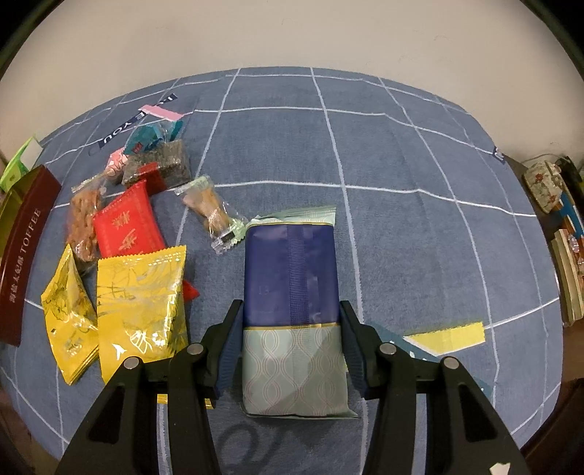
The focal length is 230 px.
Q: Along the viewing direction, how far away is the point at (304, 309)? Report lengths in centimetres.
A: 10.7 cm
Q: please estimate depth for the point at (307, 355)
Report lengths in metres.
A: 0.097 m
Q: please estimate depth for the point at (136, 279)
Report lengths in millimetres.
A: 114 mm
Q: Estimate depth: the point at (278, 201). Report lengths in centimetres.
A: 16.7 cm
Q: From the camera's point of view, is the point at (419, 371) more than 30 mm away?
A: Yes
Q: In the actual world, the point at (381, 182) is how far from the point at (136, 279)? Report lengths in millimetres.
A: 203 mm
